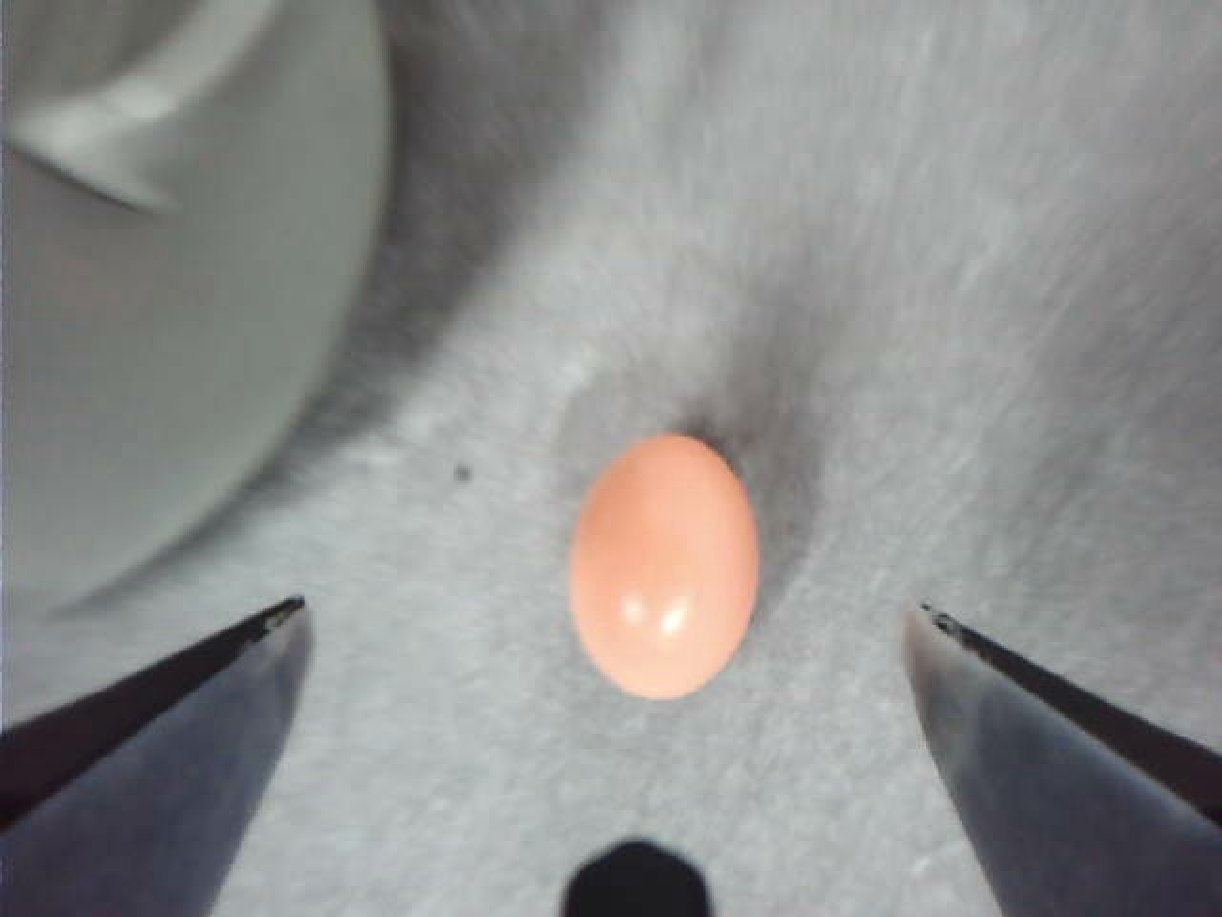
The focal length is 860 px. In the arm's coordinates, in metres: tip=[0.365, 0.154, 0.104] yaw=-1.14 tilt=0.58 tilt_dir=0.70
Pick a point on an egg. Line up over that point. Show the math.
Egg: pixel (665, 566)
Where the gripper would land: (663, 621)
Gap right in the image: about 0.001 m
Gap up in the image: about 0.011 m
Image right, in the arm's axes = (cos(yaw), sin(yaw)) = (cos(-1.14), sin(-1.14)) = (0.418, -0.909)
Image up, in the arm's axes = (-sin(yaw), cos(yaw)) = (0.909, 0.418)
Move = gap right * image right + gap up * image up = 0.001 * (0.418, -0.909) + 0.011 * (0.909, 0.418) = (0.010, 0.004) m
Target = tip + move = (0.365, 0.154) + (0.010, 0.004) = (0.375, 0.158) m
Distance to move = sqrt(0.010^2 + 0.004^2) = 0.011 m
Lined up to begin with (within 0.02 m)? 0.011 < 0.02, so yes
